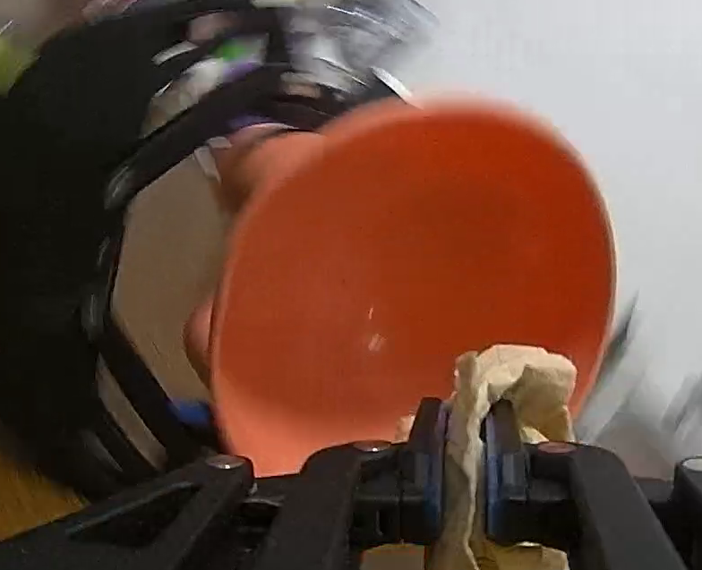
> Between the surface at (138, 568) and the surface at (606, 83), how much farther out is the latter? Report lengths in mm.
653 mm
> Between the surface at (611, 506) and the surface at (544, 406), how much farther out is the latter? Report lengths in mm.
48 mm
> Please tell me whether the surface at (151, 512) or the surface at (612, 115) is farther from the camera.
the surface at (612, 115)
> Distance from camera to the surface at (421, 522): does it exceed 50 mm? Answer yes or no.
yes
